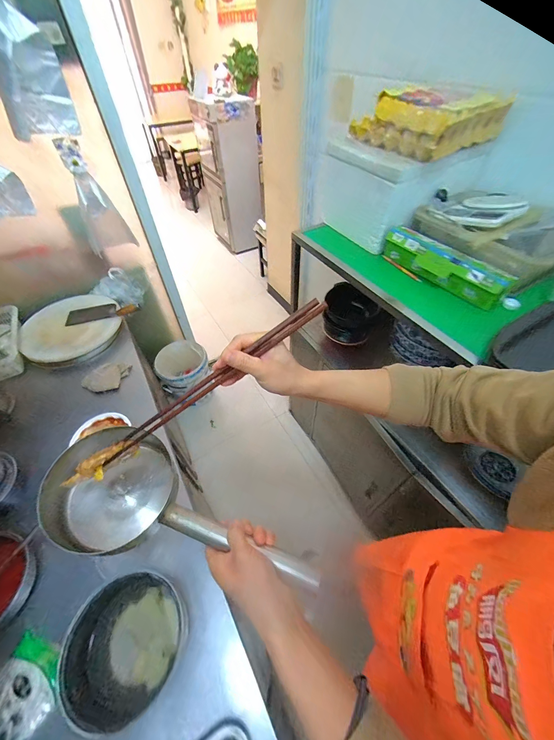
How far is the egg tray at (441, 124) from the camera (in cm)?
74.6
